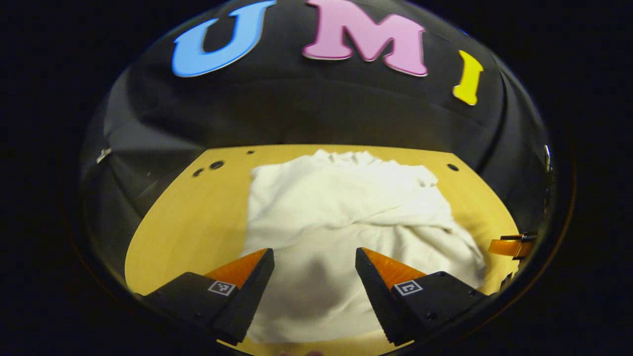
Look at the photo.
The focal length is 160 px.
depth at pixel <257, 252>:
12.7 centimetres
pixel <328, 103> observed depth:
38.3 centimetres
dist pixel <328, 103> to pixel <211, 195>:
40.6 centimetres
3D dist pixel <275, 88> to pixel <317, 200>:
34.5 centimetres
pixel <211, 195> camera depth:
32.2 centimetres
